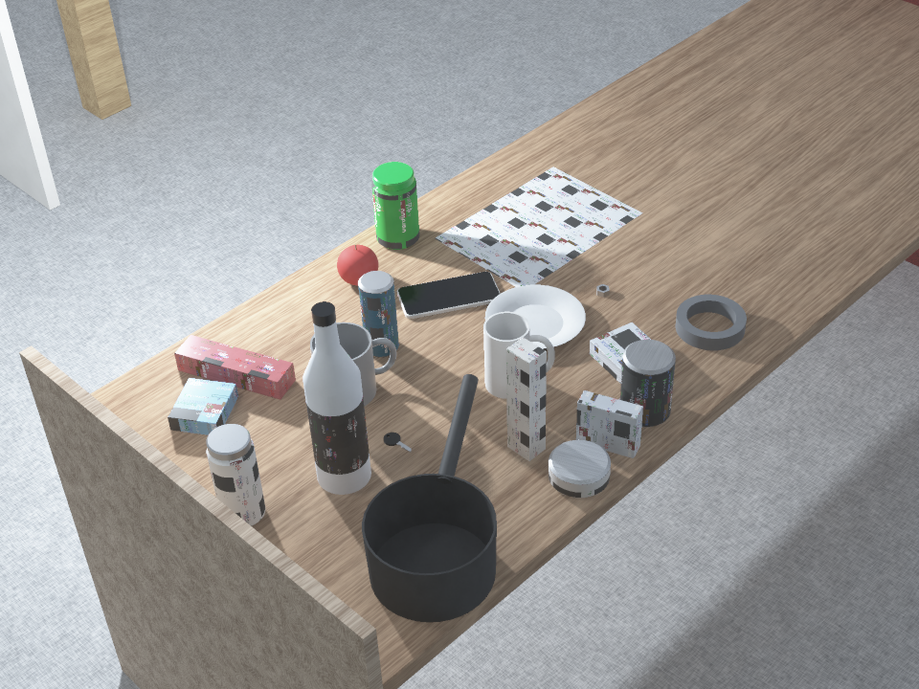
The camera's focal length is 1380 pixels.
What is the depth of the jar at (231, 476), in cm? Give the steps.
Real size: about 5.9 cm
Edges: (213, 480), (258, 471)
Apparent size = sqrt((258 - 213)^2 + (480 - 471)^2) = 46 px
Depth = focal length * real size / apparent size = 1380 * 5.9 / 46 = 177.0 cm
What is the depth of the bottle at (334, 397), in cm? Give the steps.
Real size: about 7.2 cm
Edges: (307, 401), (361, 394)
Apparent size = sqrt((361 - 307)^2 + (401 - 394)^2) = 54 px
Depth = focal length * real size / apparent size = 1380 * 7.2 / 54 = 184.0 cm
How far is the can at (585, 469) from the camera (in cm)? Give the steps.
Real size: about 8.3 cm
Edges: (549, 469), (610, 469)
Apparent size = 610 - 549 = 61 px
Depth = focal length * real size / apparent size = 1380 * 8.3 / 61 = 187.8 cm
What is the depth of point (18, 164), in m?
3.53
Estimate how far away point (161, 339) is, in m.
3.14
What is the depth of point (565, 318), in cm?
216.3
